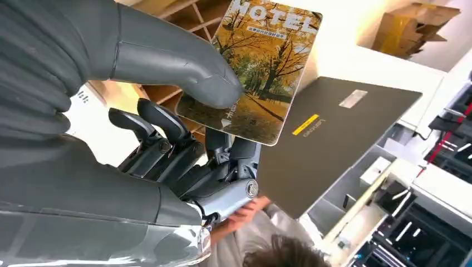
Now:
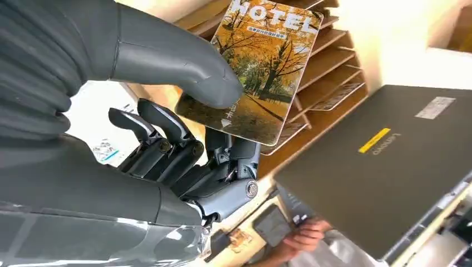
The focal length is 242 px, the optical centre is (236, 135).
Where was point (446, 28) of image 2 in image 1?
[371, 30]
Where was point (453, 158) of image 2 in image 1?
[358, 140]
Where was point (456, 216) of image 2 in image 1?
[380, 190]
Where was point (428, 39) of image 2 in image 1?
[358, 39]
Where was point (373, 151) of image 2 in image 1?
[304, 133]
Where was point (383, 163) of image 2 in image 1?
[310, 144]
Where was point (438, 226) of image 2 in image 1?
[367, 199]
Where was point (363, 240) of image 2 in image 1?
[287, 205]
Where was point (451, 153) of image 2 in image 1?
[357, 136]
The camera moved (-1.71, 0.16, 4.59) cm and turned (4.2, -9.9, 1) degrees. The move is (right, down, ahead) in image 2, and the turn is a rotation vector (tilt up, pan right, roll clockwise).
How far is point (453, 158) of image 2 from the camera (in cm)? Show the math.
Match in image 1: (358, 140)
Lens distortion: small
Corrected for the turn = (358, 140) rotated by (-4.2, 9.9, -1) degrees = (417, 157)
Parallax in x = 417 - 453 = -36 px
Pixels from centre = 417 - 236 = 181 px
Depth = (focal length × move right - pixels from centre × move ahead) / parallax = (242 × (-1.71) - 181 × 4.59) / (-36) = (-413.82 - 830.79) / (-36) = -1244.61 / (-36) = 34.6 cm
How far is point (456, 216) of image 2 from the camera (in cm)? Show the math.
Match in image 1: (380, 190)
Lens distortion: small
Corrected for the turn = (380, 190) rotated by (-4.2, 9.9, -1) degrees = (449, 215)
Parallax in x = 449 - 456 = -7 px, too small to triangulate
Estimated depth ≈ 229.5 cm
